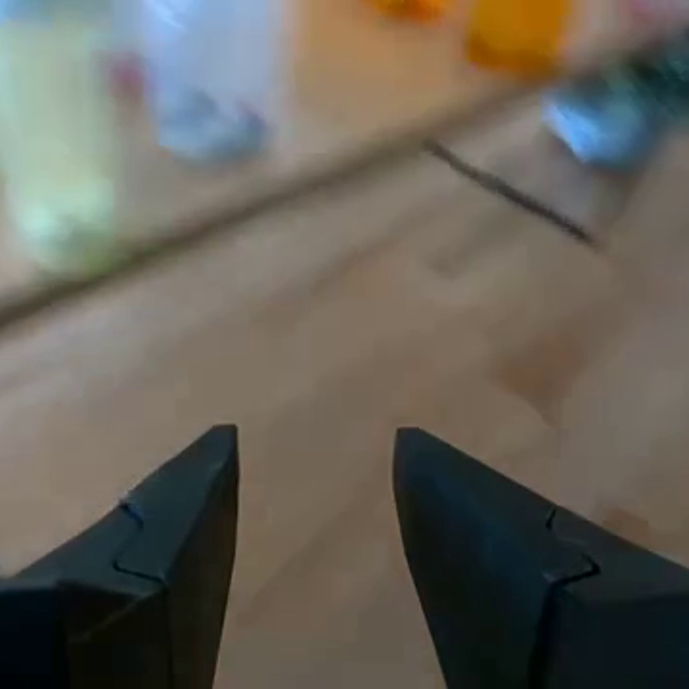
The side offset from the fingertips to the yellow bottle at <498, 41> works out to seventy-six millimetres right.
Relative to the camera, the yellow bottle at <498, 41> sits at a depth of two hundred thirty-four millimetres.
